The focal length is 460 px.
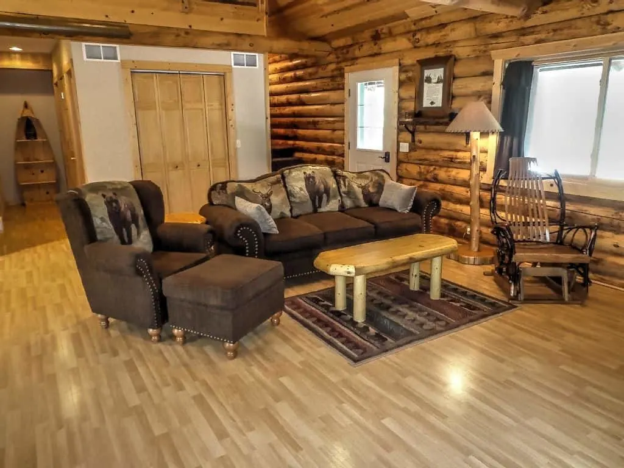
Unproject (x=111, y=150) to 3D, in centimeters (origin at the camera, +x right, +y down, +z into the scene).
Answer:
(-239, -100, 549)

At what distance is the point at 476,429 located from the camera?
7.18ft

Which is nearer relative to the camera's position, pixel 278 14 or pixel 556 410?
pixel 556 410

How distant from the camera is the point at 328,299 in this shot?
3756 millimetres

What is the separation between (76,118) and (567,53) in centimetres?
521

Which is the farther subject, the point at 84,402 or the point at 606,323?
the point at 606,323

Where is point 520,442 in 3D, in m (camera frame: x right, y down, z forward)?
(0.95, 0.95, 2.10)

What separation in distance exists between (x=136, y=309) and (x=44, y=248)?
10.1 feet

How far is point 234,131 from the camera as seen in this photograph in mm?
6238

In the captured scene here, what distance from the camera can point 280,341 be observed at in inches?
121

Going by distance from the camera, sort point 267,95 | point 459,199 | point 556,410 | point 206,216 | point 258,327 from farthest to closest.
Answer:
point 267,95 > point 459,199 > point 206,216 > point 258,327 > point 556,410

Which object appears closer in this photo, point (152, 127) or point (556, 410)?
point (556, 410)

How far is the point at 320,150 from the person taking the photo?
7.39m

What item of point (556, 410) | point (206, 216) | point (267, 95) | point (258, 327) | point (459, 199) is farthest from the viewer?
point (267, 95)

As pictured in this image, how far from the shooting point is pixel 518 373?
2656 mm

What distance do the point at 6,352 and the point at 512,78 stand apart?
4.73 meters

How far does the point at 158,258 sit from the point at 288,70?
5.53m

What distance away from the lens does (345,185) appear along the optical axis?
4918mm

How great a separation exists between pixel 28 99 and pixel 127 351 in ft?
23.3

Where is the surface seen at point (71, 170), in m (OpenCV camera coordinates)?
(-3.87, -1.01, 7.41)

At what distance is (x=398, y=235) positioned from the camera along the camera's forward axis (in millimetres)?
4516

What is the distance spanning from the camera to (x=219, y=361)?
284 cm

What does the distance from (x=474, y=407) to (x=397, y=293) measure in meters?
1.54
